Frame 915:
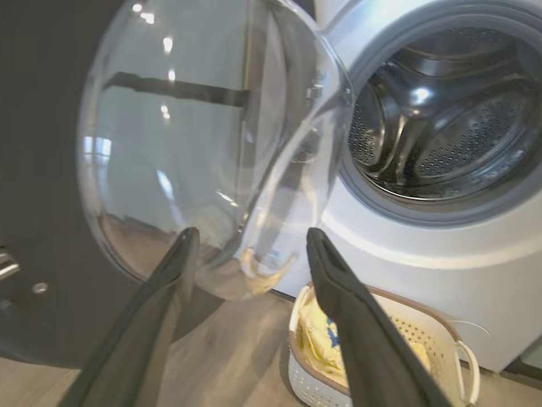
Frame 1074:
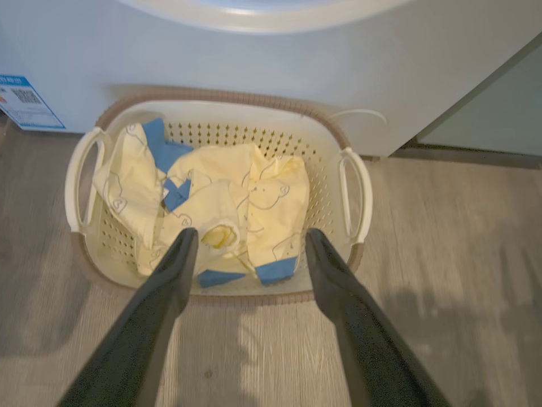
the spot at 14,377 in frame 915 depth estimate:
51.5 centimeters.
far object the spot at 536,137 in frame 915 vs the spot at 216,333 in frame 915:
The spot at 216,333 in frame 915.
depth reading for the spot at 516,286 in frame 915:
49.1 centimeters.
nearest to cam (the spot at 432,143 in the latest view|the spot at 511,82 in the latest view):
The spot at 511,82 in the latest view.
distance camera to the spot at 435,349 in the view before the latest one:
55.3 centimeters.
